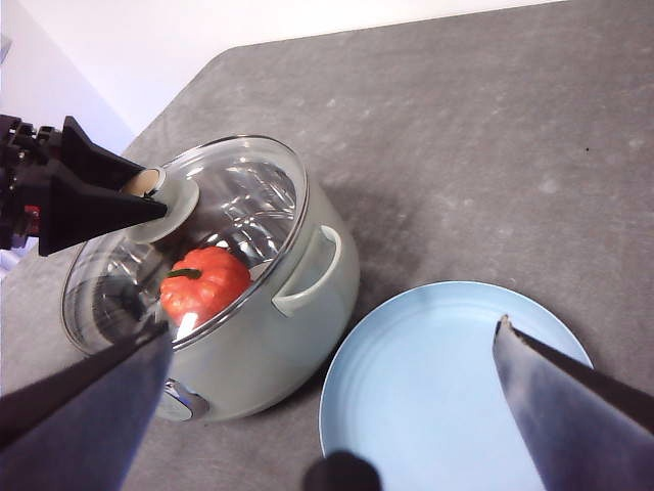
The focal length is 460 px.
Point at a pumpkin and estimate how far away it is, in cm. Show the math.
Location: (204, 285)
Opposite edges: (167, 313), (235, 256)
Apparent size = √((235 - 167)² + (313 - 256)²) = 89 px
True size ≈ 7.6 cm
Distance from the camera = focal length · true size / apparent size = 460 · 7.6 / 89 = 39.3 cm
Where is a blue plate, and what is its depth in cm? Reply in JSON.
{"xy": [451, 394], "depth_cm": 35.2}
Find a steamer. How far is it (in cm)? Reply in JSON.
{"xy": [254, 307], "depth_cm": 32.0}
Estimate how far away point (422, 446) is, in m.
0.34
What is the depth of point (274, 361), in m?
0.35
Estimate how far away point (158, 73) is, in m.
1.17
